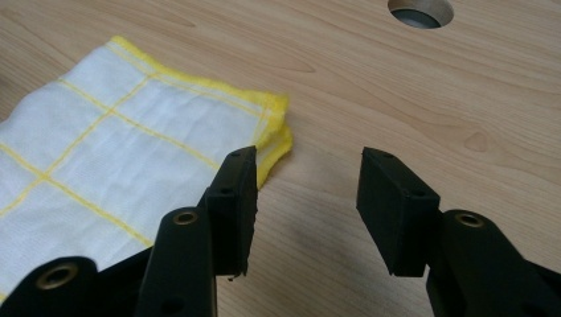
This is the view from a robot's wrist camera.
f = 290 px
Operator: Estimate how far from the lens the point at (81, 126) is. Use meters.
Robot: 0.155 meters.
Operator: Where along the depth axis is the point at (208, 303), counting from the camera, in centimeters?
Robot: 4.7 centimeters.
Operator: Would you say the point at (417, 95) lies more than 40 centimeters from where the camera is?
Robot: Nope.
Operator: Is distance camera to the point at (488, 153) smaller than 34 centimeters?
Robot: Yep.
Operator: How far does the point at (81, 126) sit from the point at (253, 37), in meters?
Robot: 0.124 meters.
